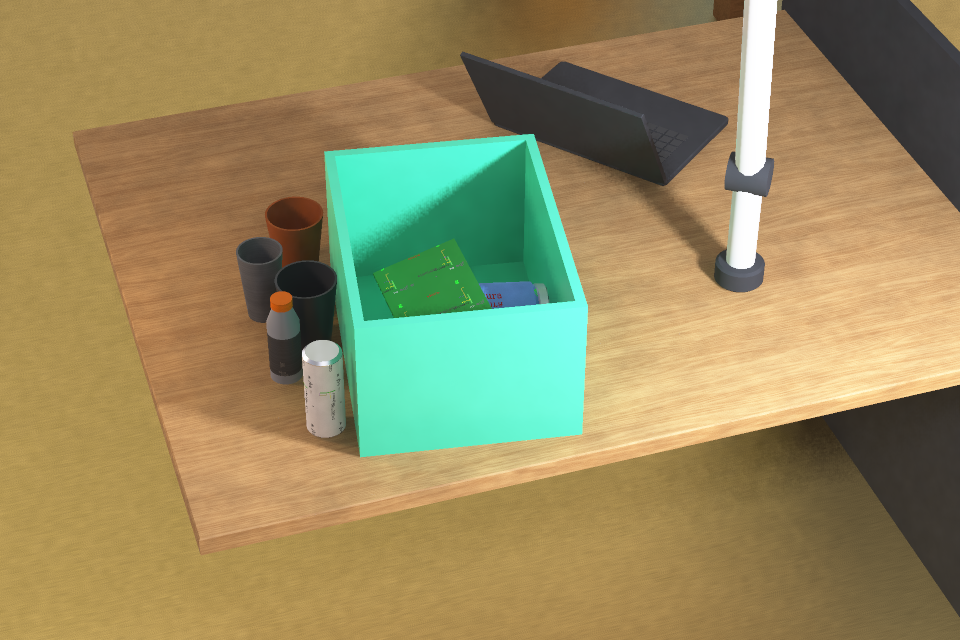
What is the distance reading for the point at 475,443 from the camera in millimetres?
2740

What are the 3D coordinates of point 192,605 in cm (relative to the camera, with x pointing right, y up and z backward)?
(-48.3, -48.0, -345.0)

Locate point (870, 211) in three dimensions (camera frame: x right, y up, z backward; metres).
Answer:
(0.601, 0.167, -3.158)

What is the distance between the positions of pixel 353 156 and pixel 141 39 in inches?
83.31

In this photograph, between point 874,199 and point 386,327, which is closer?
point 386,327

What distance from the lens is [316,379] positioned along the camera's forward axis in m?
2.683

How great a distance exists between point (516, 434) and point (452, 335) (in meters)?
0.201

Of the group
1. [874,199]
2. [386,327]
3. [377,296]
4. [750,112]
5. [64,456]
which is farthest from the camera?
[64,456]

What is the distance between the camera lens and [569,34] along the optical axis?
16.030ft

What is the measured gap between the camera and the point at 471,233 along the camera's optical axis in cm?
300.5

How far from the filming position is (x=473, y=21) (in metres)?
4.932

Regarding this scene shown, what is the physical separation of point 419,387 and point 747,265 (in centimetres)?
59.2

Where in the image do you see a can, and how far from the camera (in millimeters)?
(324,388), 2692 millimeters

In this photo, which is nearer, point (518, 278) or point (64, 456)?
point (518, 278)

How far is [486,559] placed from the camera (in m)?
3.535

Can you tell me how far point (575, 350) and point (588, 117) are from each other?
579 mm

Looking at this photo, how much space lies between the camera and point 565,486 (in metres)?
3.677

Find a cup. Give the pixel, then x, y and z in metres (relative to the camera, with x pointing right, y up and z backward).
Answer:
(259, 274), at (-0.309, 0.064, -2.878)

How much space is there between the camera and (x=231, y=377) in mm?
2849
